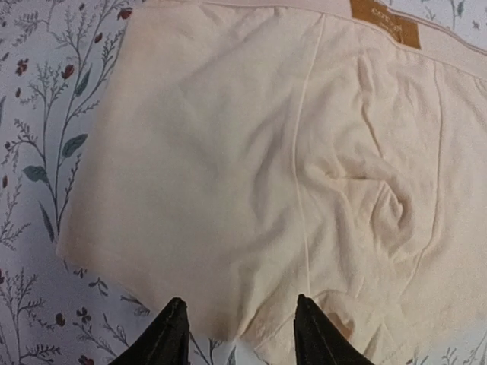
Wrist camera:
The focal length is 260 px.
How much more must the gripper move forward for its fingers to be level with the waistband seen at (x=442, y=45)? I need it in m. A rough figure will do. about 0.10 meters
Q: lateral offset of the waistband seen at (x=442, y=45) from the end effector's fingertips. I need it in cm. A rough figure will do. right by 14 centimeters
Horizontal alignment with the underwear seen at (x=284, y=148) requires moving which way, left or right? right
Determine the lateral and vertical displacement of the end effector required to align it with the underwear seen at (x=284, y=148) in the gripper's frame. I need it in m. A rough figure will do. right by 0.02 meters, up by 0.04 meters
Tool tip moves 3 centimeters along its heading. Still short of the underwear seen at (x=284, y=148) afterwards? yes
